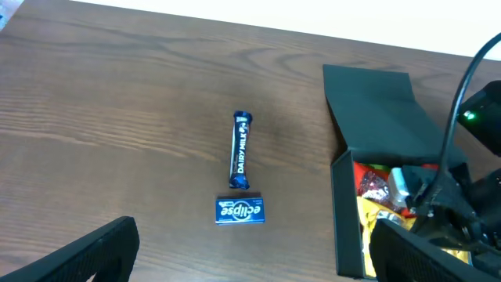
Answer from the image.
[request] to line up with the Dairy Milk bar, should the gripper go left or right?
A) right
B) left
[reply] B
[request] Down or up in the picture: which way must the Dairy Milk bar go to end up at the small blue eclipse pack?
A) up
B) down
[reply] B
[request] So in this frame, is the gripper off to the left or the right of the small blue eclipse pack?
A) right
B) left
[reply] A
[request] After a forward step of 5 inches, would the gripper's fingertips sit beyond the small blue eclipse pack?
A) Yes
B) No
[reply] B
